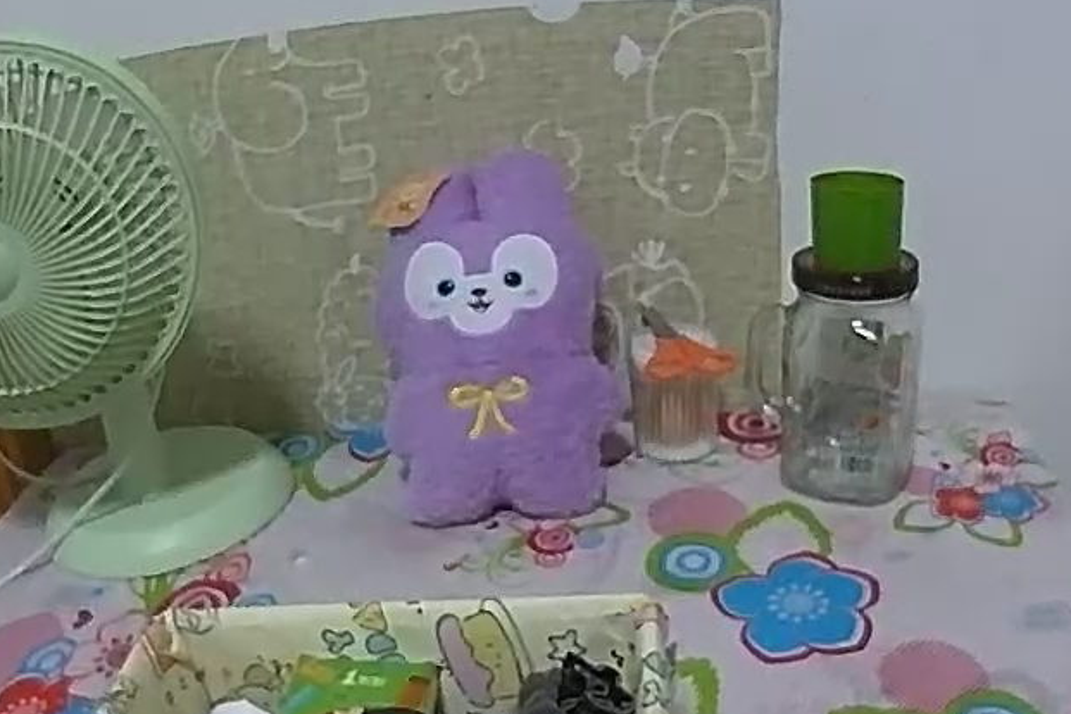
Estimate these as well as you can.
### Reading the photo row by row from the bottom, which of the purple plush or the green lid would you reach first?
The purple plush.

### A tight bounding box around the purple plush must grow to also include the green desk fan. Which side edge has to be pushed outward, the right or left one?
Left.

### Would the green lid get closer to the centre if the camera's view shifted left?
No.

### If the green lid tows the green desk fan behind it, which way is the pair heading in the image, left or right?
Right.

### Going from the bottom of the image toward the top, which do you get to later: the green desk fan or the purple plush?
The green desk fan.

